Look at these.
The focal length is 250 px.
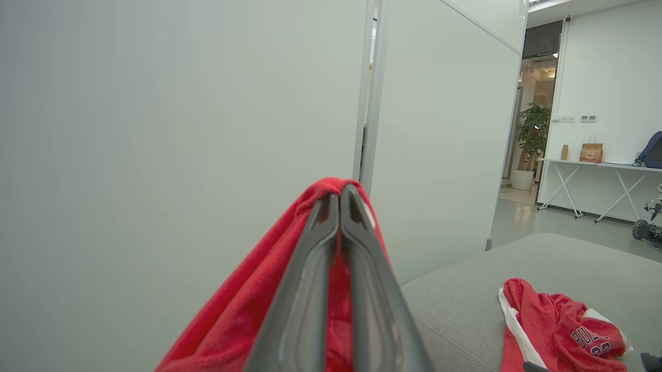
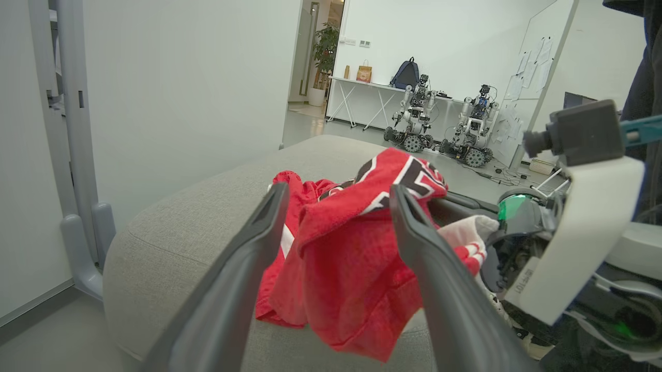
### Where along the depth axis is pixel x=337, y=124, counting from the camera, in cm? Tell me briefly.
It's about 438.5 centimeters away.

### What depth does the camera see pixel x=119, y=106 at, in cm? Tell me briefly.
I'd estimate 59.0 centimeters.

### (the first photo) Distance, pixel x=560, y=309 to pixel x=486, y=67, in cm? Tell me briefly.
Roughly 106.9 centimeters in a straight line.

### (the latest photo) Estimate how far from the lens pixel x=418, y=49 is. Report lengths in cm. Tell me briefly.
That's 378.1 centimeters.

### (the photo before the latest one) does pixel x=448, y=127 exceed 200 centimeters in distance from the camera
no

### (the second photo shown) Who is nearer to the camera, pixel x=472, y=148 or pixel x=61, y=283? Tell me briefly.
Pixel x=61, y=283 is in front.

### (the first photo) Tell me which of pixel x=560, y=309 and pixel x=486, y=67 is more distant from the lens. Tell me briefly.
Pixel x=486, y=67 is more distant.

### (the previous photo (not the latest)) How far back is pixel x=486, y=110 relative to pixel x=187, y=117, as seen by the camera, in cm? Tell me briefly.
Pixel x=486, y=110 sits 64.9 centimeters further back.

